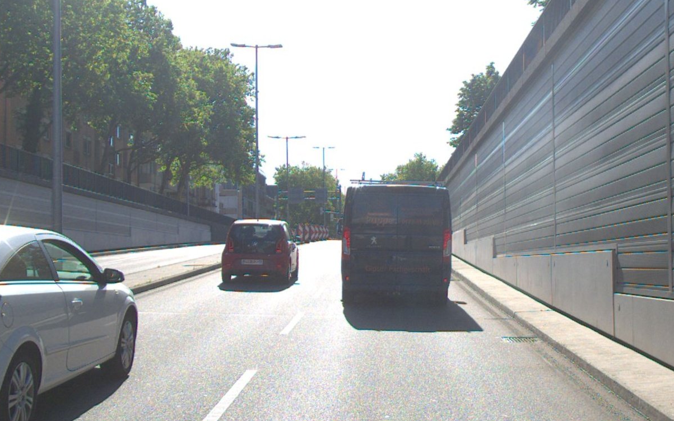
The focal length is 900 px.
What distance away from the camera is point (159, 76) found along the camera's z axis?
73.3 m

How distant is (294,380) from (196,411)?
1636 millimetres

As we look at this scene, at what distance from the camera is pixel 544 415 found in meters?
7.37

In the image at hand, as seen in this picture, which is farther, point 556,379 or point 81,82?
point 81,82

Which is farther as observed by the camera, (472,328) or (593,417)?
(472,328)

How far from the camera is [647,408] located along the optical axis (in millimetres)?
7397

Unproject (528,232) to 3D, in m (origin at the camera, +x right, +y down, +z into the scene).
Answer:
(3.80, 0.40, 17.72)

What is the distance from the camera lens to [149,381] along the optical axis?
8.66 metres

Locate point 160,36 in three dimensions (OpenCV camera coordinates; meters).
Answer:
(-13.47, -12.71, 70.83)

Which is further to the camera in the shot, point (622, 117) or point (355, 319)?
point (355, 319)

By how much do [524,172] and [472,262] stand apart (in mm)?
9925

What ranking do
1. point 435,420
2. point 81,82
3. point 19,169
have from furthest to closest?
1. point 81,82
2. point 19,169
3. point 435,420

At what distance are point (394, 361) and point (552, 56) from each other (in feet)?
21.9

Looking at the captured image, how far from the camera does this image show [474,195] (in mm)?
27914

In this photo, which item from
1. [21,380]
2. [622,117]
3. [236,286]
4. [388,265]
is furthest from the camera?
[236,286]

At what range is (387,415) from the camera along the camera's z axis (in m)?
7.26

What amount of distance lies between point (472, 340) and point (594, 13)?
4507 millimetres

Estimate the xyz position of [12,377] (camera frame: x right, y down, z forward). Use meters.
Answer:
(-2.14, 1.05, 6.16)

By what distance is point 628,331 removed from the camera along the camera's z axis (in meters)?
10.2

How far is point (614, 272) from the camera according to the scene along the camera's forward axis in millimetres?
10809

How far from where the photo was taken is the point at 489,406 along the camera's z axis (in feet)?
25.6

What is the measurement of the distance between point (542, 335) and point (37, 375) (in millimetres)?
7607

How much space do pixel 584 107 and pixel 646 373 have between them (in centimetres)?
522
